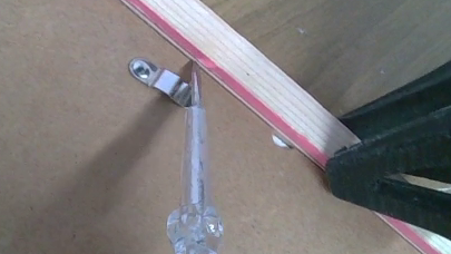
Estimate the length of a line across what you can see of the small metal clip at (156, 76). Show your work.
Real size ≈ 2.1 cm
Opposite edges: (131, 61), (189, 97)
Apparent size = √((189 - 131)² + (97 - 61)²) = 68 px
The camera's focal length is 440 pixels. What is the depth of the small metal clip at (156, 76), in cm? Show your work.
Depth = focal length × real size / apparent size = 440 × 2.1 / 68 = 13.6 cm
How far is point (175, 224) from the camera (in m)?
0.104
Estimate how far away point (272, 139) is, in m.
0.148
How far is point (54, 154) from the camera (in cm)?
12.4
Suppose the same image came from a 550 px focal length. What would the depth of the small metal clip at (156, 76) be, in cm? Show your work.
Depth = focal length × real size / apparent size = 550 × 2.1 / 68 = 17.0 cm
